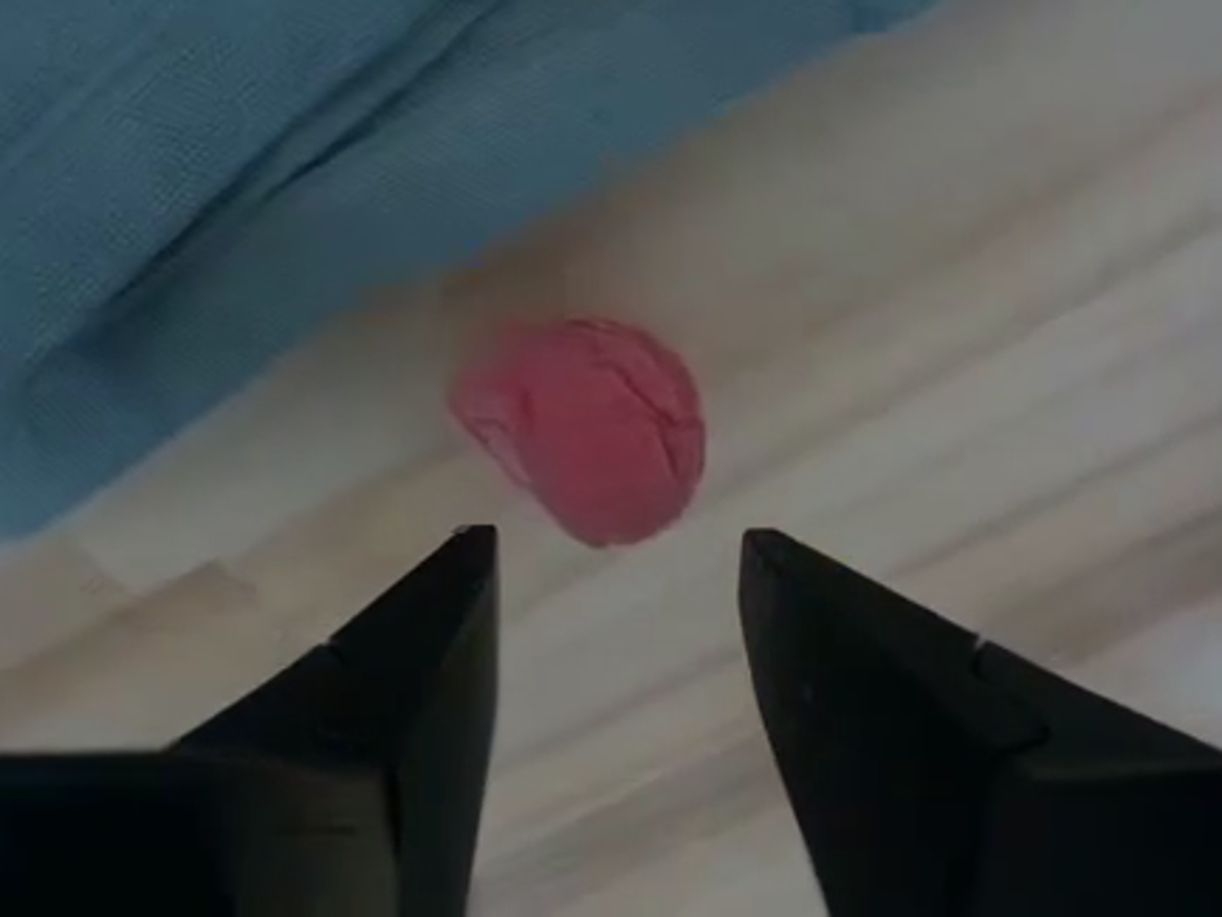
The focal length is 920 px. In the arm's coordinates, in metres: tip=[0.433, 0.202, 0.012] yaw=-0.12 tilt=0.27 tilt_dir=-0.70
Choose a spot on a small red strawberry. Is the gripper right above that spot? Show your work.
Small red strawberry: pixel (582, 430)
Where the gripper would land: (573, 480)
Offset right in the image ≈ -0.005 m
Offset up in the image ≈ 0.020 m
Image right, in the arm's axes = (cos(yaw), sin(yaw)) = (cos(-0.12), sin(-0.12)) = (0.993, -0.120)
Image up, in the arm's axes = (-sin(yaw), cos(yaw)) = (0.120, 0.993)
Move = offset right * image right + offset up * image up = -0.005 * (0.993, -0.120) + 0.020 * (0.120, 0.993) = (-0.003, 0.020) m
Target = tip + move = (0.433, 0.202) + (-0.003, 0.020) = (0.430, 0.222) m
Distance to move = sqrt((-0.003)^2 + 0.020^2) = 0.02022 m
Lined up (within 0.02 m)? 0.02022 >= 0.02, so no
